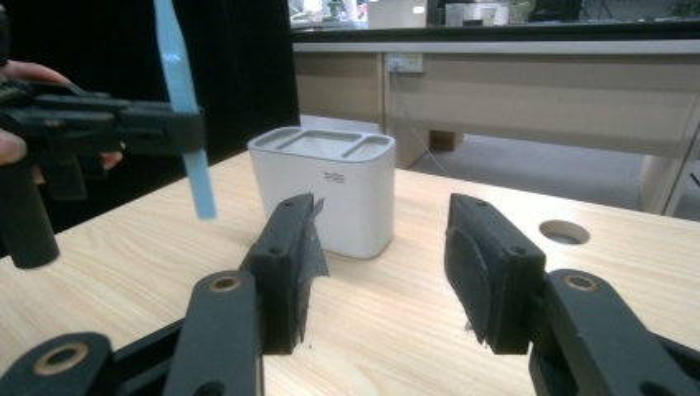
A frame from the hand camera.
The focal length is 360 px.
Query: I'd like the distance from the camera to the holder at <324, 187>. Use a full sentence.
Result: The distance from the camera to the holder at <324, 187> comes out to 0.343 m.
Query: The toothbrush at <182, 99> or the spot at <357, 345>: which one is farther away from the camera? Use a full sentence.
Result: Between the toothbrush at <182, 99> and the spot at <357, 345>, the object deeper in the scene is the spot at <357, 345>.
Query: Checking: how far is the spot at <241, 37> from my camera right now? Use a full sentence.
Result: The camera is separated from the spot at <241, 37> by 1.265 m.
Query: How much is the distance from the holder at <324, 187> to the toothbrush at <182, 99>? Use a full sentence.
Result: The Euclidean distance from the holder at <324, 187> to the toothbrush at <182, 99> measures 0.165 m.
Query: Is the distance from the camera to the spot at <162, 127> greater than the distance to the spot at <68, 235>?
Result: Nope
Query: Need to know how much deeper the spot at <251, 25> is than the spot at <18, 304>. Use a full sentence.
Result: Along the depth axis, the spot at <251, 25> lies beyond the spot at <18, 304> by 0.932 m.
Query: distance camera the spot at <246, 37>
Use a full sentence.
Result: Relative to the camera, the spot at <246, 37> sits at a depth of 1.277 m.
Query: What's the distance between the spot at <241, 37> and the spot at <68, 235>? Use a full sentence.
Result: Taking depth into account, the spot at <241, 37> and the spot at <68, 235> are 1.022 m apart.
